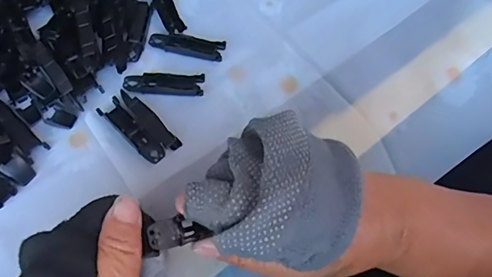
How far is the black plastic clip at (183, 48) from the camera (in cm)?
40.3
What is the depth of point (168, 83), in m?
0.379
